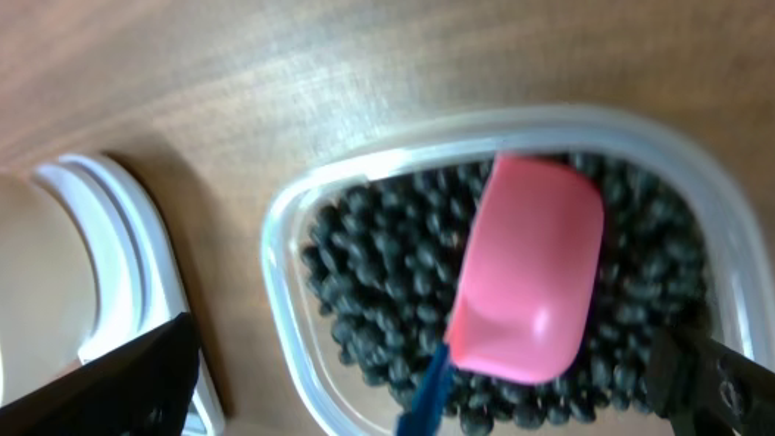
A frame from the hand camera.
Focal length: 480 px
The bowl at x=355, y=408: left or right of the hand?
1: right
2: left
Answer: 2
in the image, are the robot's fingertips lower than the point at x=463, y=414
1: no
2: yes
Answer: 1
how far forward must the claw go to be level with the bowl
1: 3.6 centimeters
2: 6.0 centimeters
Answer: 2
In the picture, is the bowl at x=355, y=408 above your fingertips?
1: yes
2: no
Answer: 2
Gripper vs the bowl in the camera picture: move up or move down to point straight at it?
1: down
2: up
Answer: 1
